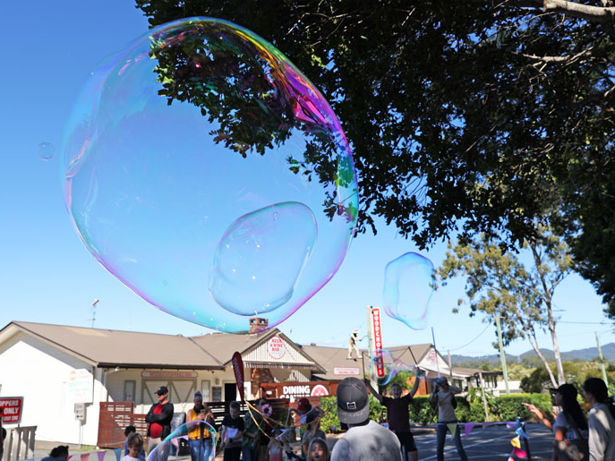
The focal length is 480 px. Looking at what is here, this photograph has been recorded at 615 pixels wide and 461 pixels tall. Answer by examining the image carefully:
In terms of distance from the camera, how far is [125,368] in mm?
20355

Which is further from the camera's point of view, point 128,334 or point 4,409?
point 128,334

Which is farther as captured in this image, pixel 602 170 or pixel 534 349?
pixel 534 349

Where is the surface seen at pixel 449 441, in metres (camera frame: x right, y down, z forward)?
(4.52, 6.72, 15.20)

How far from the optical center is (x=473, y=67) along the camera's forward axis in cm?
744

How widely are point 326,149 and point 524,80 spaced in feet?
16.5

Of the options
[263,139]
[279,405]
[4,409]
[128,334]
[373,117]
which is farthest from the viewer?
[128,334]

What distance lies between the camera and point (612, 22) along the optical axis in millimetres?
5700

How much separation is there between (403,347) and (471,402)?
18.4m

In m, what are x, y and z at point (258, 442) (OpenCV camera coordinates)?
(-0.84, 3.63, 8.15)

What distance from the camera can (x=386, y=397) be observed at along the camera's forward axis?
7.43 metres

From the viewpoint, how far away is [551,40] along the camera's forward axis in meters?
8.17

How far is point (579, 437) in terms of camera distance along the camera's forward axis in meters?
4.74

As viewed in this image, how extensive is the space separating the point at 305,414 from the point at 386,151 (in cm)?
409

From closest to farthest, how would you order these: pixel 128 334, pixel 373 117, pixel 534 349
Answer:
pixel 373 117, pixel 128 334, pixel 534 349

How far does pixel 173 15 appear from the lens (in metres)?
6.22

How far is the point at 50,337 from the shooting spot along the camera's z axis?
2155 cm

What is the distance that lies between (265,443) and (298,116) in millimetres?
6792

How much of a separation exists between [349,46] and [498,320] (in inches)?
1086

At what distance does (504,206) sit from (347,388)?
21.3 feet

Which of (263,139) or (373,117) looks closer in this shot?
(263,139)

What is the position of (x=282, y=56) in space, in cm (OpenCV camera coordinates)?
(-24, -166, 455)

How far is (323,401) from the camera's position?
2344cm
